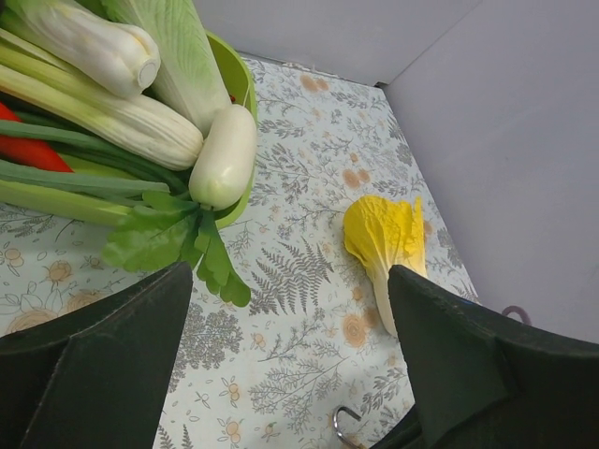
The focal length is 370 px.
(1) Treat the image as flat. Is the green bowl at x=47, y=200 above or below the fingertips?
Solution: The green bowl at x=47, y=200 appears above the fingertips in the image.
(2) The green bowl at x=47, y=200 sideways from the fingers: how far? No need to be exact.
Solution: Around 0.19 meters left.
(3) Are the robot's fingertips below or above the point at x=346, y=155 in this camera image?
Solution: The robot's fingertips appear below the point at x=346, y=155 in the camera image.
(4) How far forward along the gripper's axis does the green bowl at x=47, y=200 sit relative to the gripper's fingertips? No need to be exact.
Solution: Estimated 0.12 meters.
